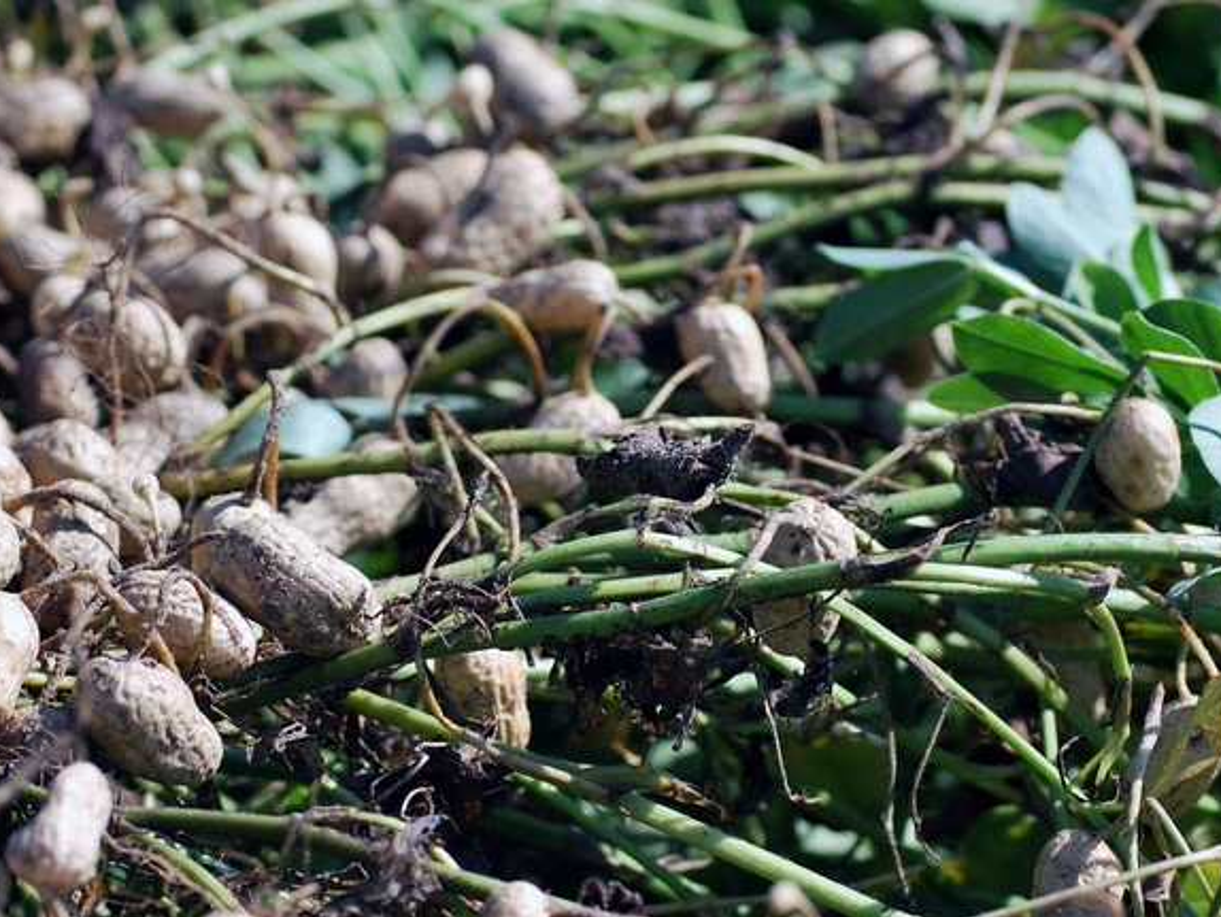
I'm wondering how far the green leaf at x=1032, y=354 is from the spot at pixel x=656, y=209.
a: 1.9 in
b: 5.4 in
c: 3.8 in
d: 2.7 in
b
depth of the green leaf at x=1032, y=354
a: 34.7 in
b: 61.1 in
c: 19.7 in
c
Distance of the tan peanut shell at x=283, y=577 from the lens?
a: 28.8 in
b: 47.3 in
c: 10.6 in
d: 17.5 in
d
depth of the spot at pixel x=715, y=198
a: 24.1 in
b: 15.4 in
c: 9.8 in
a
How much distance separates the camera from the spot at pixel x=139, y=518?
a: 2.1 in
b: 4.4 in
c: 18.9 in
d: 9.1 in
c
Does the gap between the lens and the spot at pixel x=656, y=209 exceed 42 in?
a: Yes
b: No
b
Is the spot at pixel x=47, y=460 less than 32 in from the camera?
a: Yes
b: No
a
